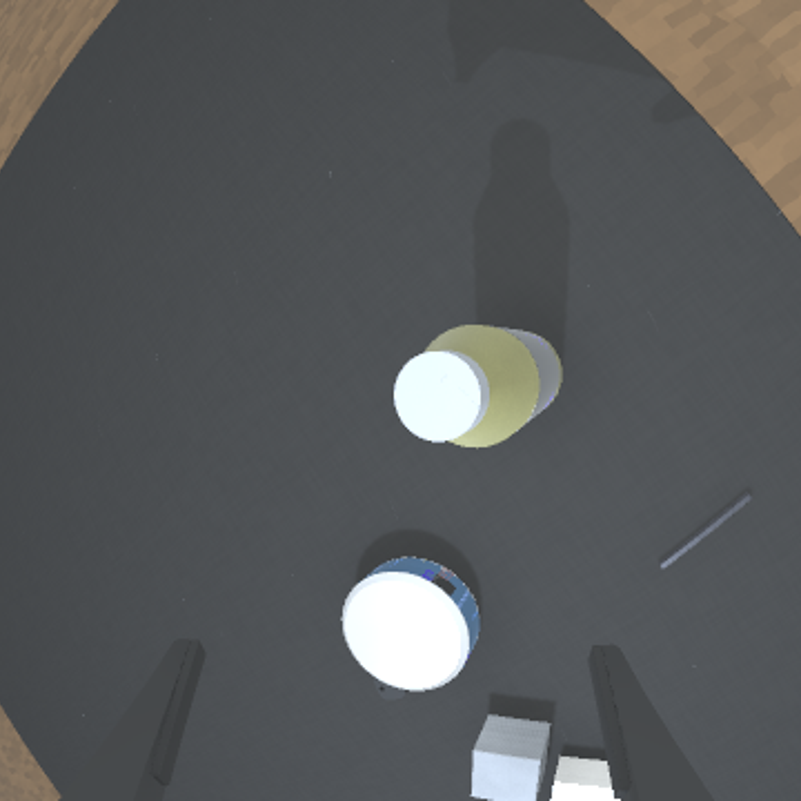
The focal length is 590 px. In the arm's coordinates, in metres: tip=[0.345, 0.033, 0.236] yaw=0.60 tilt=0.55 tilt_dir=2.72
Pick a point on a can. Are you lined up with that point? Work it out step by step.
Can: at (410, 624)
Spot straight below the gripper: (546, 455)
Offset right in the image ~ -0.075 m
Offset up in the image ~ -0.103 m
Image right, in the arm's axes = (cos(yaw), sin(yaw)) = (cos(0.60), sin(0.60)) = (0.825, 0.565)
Image up, in the arm's axes = (-sin(yaw), cos(yaw)) = (-0.565, 0.825)
Move = offset right * image right + offset up * image up = -0.075 * (0.825, 0.565) + (-0.103) * (-0.565, 0.825) = (-0.004, -0.127) m
Goal = tip + move = (0.345, 0.033) + (-0.004, -0.127) = (0.341, -0.094) m
Distance to move = sqrt((-0.004)**2 + (-0.127)**2) = 0.127 m
Lined up (within 0.02 m)? 0.127 >= 0.02, so no
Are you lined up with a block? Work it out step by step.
Block: at (510, 759)
Spot straight below the gripper: (546, 455)
Offset right in the image ~ -0.008 m
Offset up in the image ~ -0.190 m
Image right, in the arm's axes = (cos(yaw), sin(yaw)) = (cos(0.60), sin(0.60)) = (0.825, 0.565)
Image up, in the arm's axes = (-sin(yaw), cos(yaw)) = (-0.565, 0.825)
Move = offset right * image right + offset up * image up = -0.008 * (0.825, 0.565) + (-0.190) * (-0.565, 0.825) = (0.101, -0.161) m
Goal = tip + move = (0.345, 0.033) + (0.101, -0.161) = (0.446, -0.128) m
Distance to move = sqrt(0.101**2 + (-0.161)**2) = 0.190 m
Lined up (within 0.02 m)? 0.190 >= 0.02, so no
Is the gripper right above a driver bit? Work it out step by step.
Driver bit: at (706, 530)
Spot straight below the gripper: (546, 455)
Offset right in the image ~ 0.097 m
Offset up in the image ~ -0.041 m
Image right, in the arm's axes = (cos(yaw), sin(yaw)) = (cos(0.60), sin(0.60)) = (0.825, 0.565)
Image up, in the arm's axes = (-sin(yaw), cos(yaw)) = (-0.565, 0.825)
Move = offset right * image right + offset up * image up = 0.097 * (0.825, 0.565) + (-0.041) * (-0.565, 0.825) = (0.103, 0.021) m
Goal = tip + move = (0.345, 0.033) + (0.103, 0.021) = (0.448, 0.054) m
Distance to move = sqrt(0.103**2 + 0.021**2) = 0.105 m
Lined up (within 0.02 m)? 0.105 >= 0.02, so no
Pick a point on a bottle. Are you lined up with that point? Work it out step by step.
Bottle: at (461, 388)
Spot straight below the gripper: (546, 455)
Offset right in the image ~ -0.008 m
Offset up in the image ~ 0.050 m
Image right, in the arm's axes = (cos(yaw), sin(yaw)) = (cos(0.60), sin(0.60)) = (0.825, 0.565)
Image up, in the arm's axes = (-sin(yaw), cos(yaw)) = (-0.565, 0.825)
Move = offset right * image right + offset up * image up = -0.008 * (0.825, 0.565) + 0.050 * (-0.565, 0.825) = (-0.035, 0.037) m
Goal = tip + move = (0.345, 0.033) + (-0.035, 0.037) = (0.310, 0.070) m
Distance to move = sqrt((-0.035)**2 + 0.037**2) = 0.051 m
Lined up (within 0.02 m)? 0.051 >= 0.02, so no
